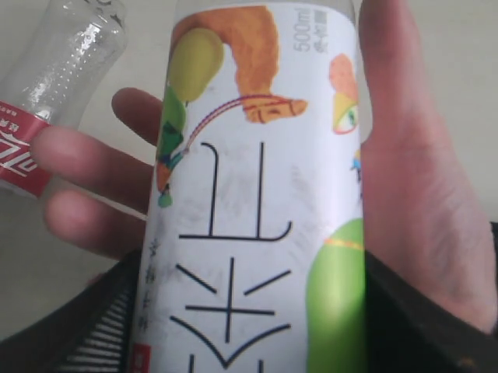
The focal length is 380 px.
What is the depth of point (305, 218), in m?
0.086
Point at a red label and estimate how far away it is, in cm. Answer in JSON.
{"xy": [19, 126], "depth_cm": 24.6}
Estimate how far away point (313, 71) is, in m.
0.096
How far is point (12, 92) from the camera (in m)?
0.257
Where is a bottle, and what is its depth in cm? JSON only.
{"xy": [251, 281], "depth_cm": 8.1}
